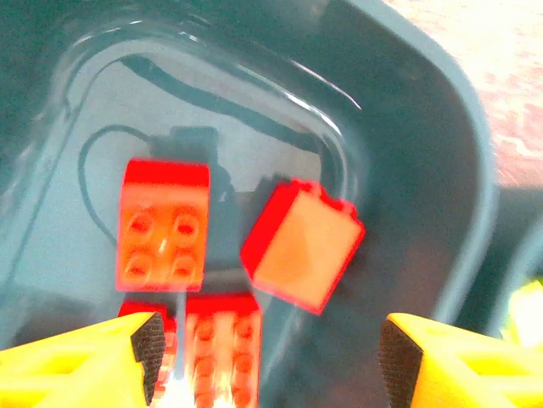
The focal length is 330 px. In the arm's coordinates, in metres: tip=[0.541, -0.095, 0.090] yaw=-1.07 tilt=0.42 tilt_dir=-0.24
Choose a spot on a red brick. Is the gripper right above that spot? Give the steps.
Red brick: at (303, 245)
Going straight down, the gripper lands at: (234, 264)
Offset right in the image: about 0.021 m
Offset up in the image: about 0.015 m
Image right, in the arm's axes = (cos(yaw), sin(yaw)) = (cos(-1.07), sin(-1.07)) = (0.480, -0.877)
Image up, in the arm's axes = (-sin(yaw), cos(yaw)) = (0.877, 0.480)
Move = offset right * image right + offset up * image up = 0.021 * (0.480, -0.877) + 0.015 * (0.877, 0.480) = (0.023, -0.011) m
Goal = tip + move = (0.541, -0.095) + (0.023, -0.011) = (0.564, -0.106) m
Length of the move = sqrt(0.023^2 + (-0.011)^2) = 0.025 m
Lined up (within 0.02 m)? 0.025 >= 0.02, so no
